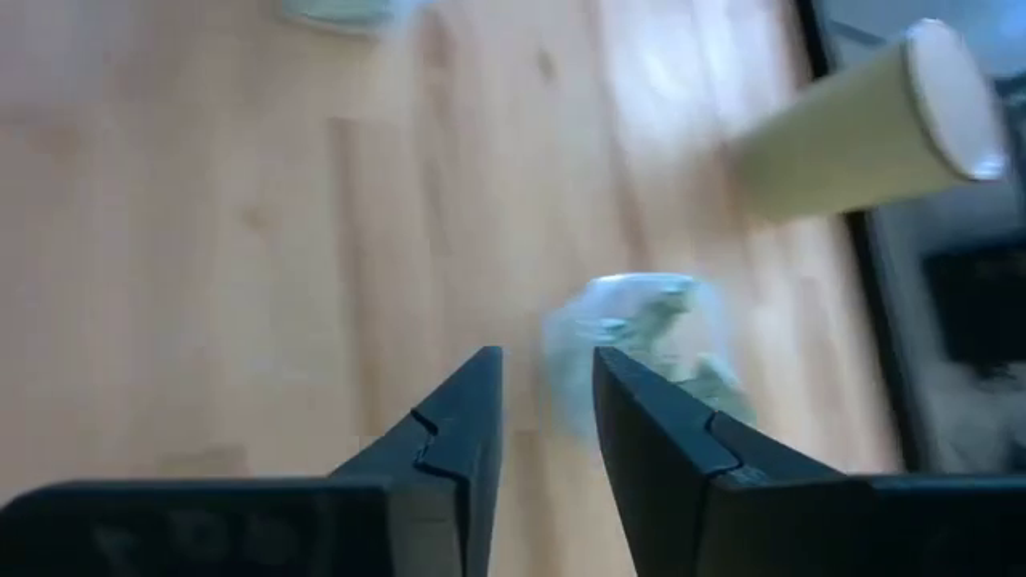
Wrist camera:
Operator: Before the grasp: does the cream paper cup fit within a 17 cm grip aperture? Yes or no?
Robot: Yes
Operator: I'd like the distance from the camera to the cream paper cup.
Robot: Approximately 29.2 cm
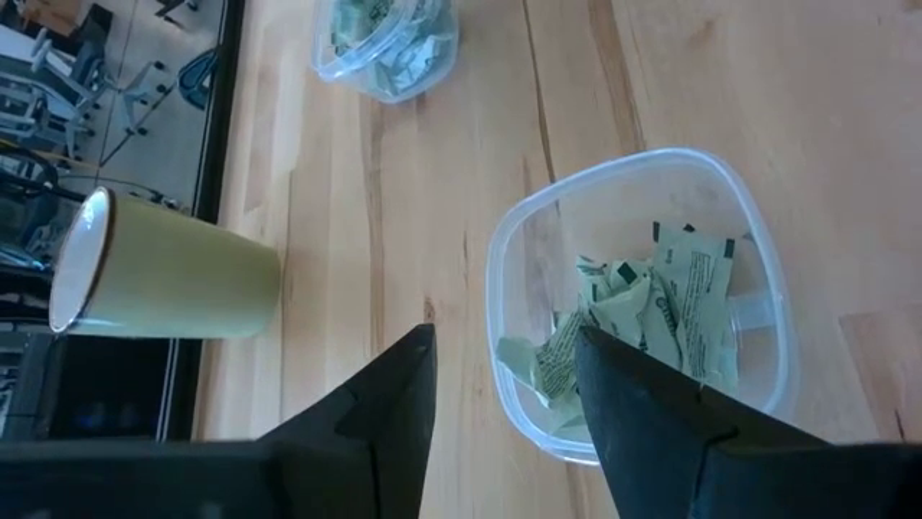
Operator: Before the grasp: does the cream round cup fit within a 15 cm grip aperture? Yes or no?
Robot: Yes
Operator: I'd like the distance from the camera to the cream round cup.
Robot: Approximately 29.2 cm
